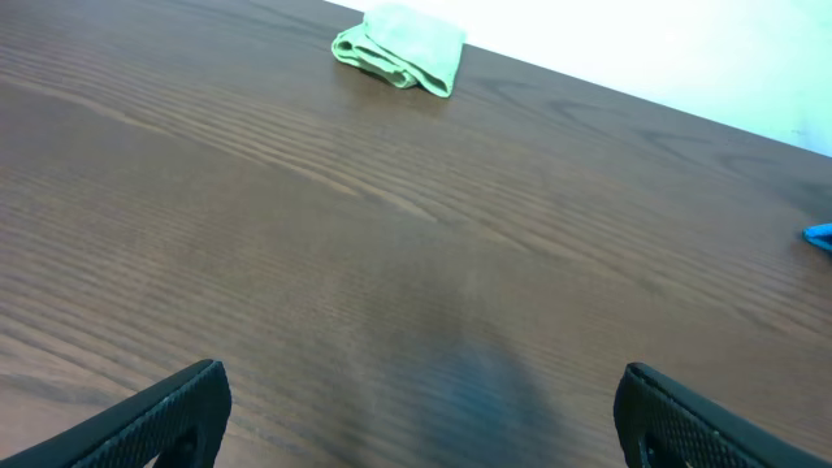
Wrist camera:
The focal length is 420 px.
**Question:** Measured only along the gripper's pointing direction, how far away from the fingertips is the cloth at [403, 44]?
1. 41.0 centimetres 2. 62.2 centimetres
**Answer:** 1.

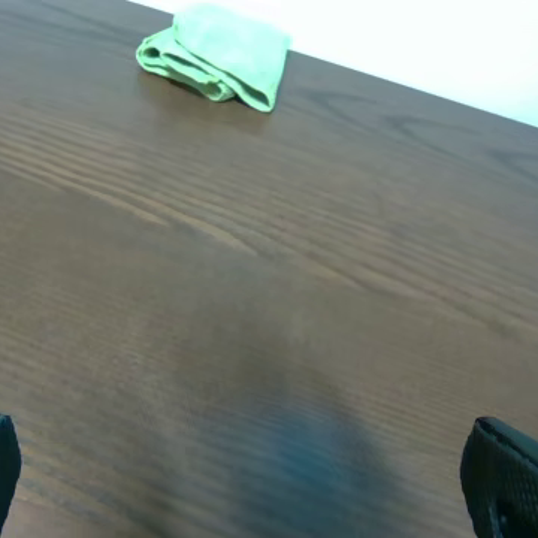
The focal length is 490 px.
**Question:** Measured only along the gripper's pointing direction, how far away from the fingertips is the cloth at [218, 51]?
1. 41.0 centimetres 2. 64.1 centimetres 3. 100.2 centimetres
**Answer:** 1.

